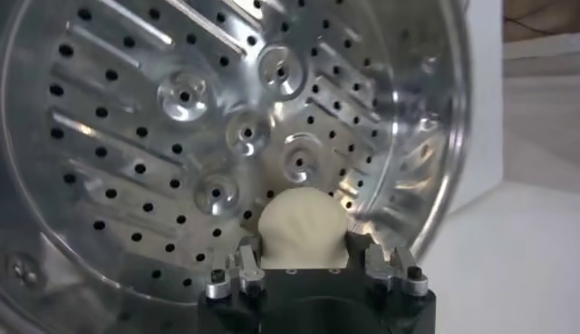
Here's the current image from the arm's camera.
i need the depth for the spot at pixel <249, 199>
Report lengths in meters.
It's 0.236 meters away.
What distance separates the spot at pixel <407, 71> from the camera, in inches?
It's 9.8 inches away.
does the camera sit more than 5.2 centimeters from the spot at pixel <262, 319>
Yes.
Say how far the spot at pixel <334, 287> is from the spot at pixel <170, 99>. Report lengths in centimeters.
Looks like 15.4 centimeters.
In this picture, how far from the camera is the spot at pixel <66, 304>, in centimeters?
Somewhere near 16.8 centimeters.
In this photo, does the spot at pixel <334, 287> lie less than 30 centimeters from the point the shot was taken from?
Yes.
